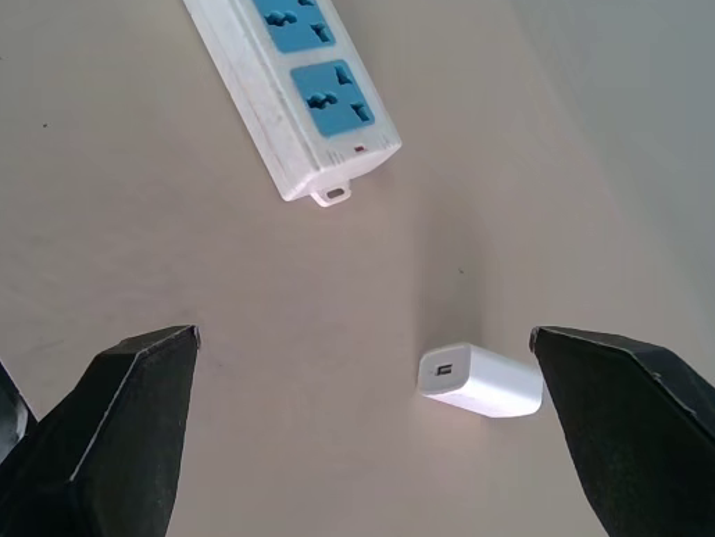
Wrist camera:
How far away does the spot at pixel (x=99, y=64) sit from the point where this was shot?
0.233 m
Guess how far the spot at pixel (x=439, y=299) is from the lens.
0.313 m
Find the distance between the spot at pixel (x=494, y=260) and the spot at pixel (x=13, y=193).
0.264 m
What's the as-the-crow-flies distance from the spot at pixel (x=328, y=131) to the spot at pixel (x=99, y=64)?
0.104 m
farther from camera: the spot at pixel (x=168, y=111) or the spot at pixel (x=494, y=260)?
the spot at pixel (x=494, y=260)
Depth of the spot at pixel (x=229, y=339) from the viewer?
0.235 m
